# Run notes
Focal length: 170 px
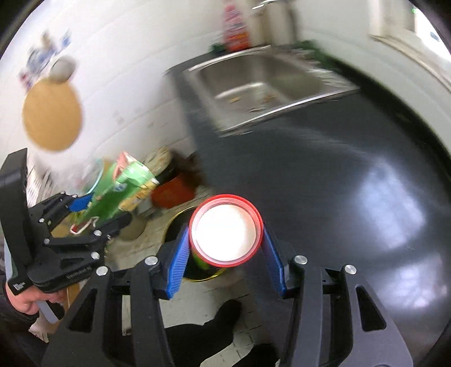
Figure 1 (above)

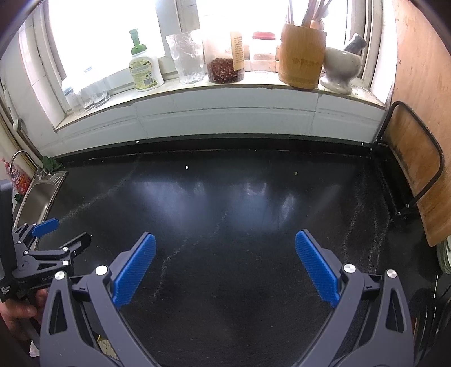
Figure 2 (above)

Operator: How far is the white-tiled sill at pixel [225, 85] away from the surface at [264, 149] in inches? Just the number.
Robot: 7.5
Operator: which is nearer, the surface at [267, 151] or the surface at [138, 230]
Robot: surface at [138, 230]
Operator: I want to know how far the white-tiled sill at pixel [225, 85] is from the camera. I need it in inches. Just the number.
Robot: 12.4
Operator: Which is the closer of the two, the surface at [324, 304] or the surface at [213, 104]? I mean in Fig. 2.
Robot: surface at [324, 304]
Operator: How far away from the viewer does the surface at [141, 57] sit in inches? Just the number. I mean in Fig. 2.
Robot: 11.0
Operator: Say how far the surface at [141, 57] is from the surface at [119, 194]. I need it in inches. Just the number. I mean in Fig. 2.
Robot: 13.5
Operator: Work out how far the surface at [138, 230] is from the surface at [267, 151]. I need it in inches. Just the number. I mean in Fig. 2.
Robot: 14.1
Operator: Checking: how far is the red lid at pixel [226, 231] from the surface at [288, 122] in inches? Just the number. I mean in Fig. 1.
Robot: 10.4
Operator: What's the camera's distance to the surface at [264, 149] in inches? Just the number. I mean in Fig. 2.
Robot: 16.8
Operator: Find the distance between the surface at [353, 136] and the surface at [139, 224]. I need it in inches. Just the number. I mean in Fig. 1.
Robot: 49.9
